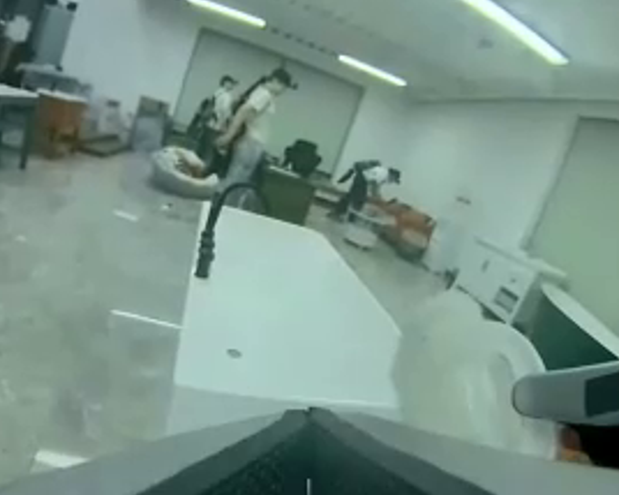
[request] Camera-to-pixel (x=188, y=341) range? Answer in feet. Just the number.
[reply] 2.4
[request] pixel (x=185, y=170) or pixel (x=130, y=54) nearer to camera
[reply] pixel (x=185, y=170)
[request] How far away does pixel (x=439, y=250) sit from the point where this was shot? Answer in feet. Just the number.
[reply] 15.4
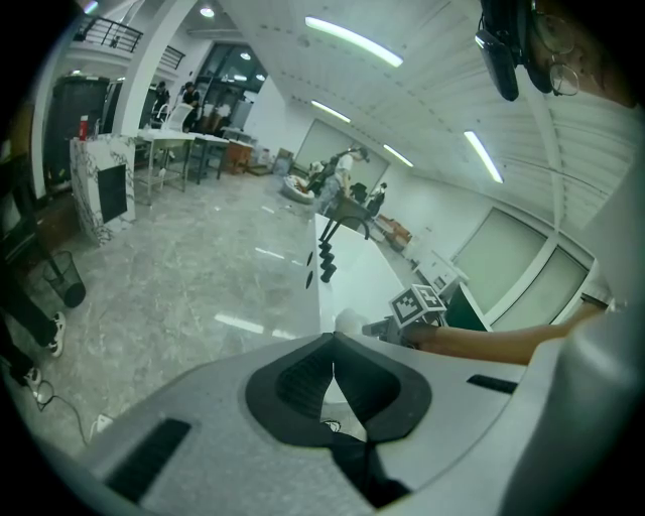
[request] Camera-to-pixel (x=462, y=226) range? Answer in feet. Just the number.
[reply] 10.2
[request] pixel (x=414, y=241) or pixel (x=269, y=231) nearer to camera
[reply] pixel (x=269, y=231)
[request] How far away does pixel (x=321, y=118) sit from the point where this was shot? Answer in feet. Just the number.
[reply] 14.2
